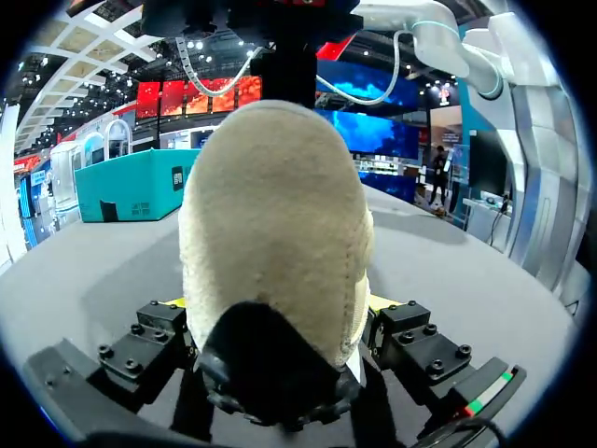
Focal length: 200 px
How far away from the viewer does the point at (203, 123) sit? A rough figure will do.
4.3 meters
Tell me the distance between the camera and the point at (400, 147). A rough figure will do.
2.6 meters
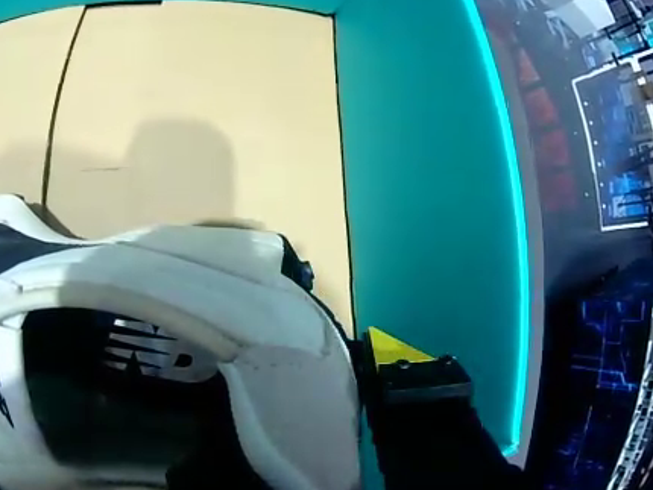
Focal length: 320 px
How far away from the viewer does the point at (263, 126) sit? A rough figure will do.
0.2 meters
Tell me the distance between the camera and the point at (179, 184). A rough figure will do.
0.2 meters
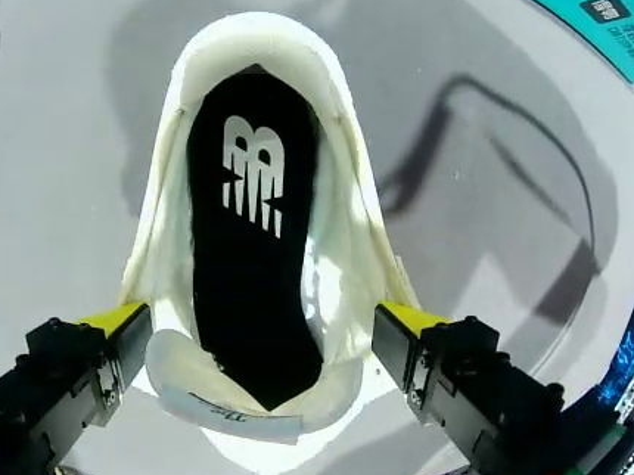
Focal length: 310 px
Tell me the distance between the camera and the point at (444, 196). A rough figure will do.
0.2 meters
